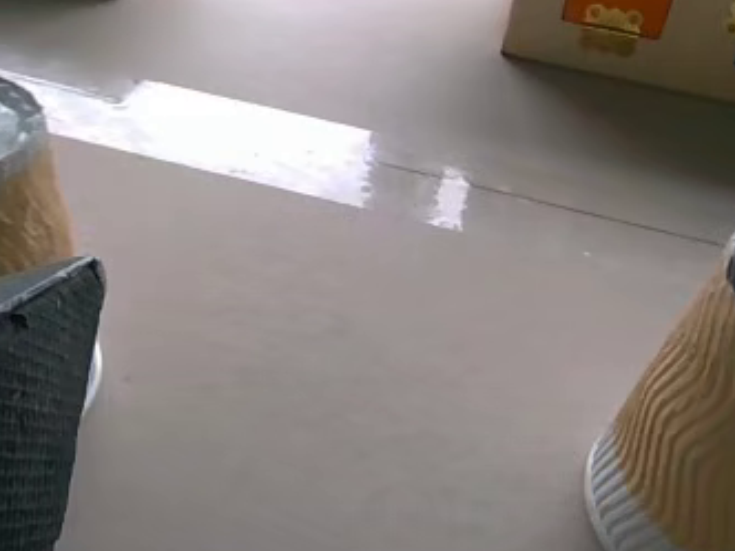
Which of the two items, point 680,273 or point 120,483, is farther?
point 680,273

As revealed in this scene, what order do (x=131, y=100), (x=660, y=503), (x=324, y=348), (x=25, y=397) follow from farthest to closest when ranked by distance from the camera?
(x=131, y=100) > (x=324, y=348) > (x=660, y=503) > (x=25, y=397)

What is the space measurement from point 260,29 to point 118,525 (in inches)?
10.82

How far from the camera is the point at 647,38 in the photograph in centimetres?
41.5

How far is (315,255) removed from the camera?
29.8cm

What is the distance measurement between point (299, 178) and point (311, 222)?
0.027 m

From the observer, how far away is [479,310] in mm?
286

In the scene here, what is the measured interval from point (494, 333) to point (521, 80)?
0.167 m

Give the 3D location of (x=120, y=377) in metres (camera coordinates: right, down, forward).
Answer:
(-0.070, 0.029, 0.248)

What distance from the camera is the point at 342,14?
44.0 cm

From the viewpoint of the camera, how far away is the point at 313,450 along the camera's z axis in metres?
0.239

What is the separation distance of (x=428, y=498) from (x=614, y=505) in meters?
0.047

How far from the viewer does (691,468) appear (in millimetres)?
208

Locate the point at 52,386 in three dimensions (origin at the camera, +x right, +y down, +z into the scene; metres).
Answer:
(-0.030, 0.011, 0.084)

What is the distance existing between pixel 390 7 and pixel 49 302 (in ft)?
1.299

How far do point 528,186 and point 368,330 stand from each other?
104mm

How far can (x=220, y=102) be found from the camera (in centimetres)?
36.6

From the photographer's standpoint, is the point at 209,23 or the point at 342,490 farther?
the point at 209,23

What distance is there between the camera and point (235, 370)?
256mm

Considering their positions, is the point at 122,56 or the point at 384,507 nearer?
the point at 384,507

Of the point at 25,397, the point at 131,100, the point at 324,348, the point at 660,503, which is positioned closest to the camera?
the point at 25,397

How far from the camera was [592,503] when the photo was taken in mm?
234

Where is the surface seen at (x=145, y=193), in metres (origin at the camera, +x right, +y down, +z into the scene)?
(-0.081, -0.030, 0.314)
